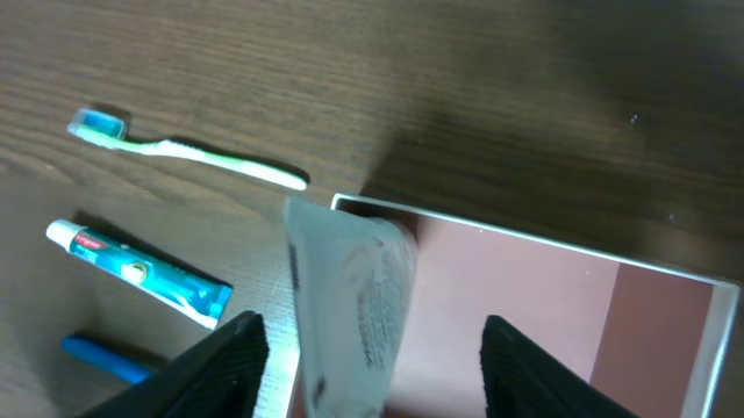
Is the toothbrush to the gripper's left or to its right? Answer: left
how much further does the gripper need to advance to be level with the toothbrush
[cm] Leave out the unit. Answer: 21.2
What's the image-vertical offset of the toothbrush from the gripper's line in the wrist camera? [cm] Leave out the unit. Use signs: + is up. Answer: 0.7
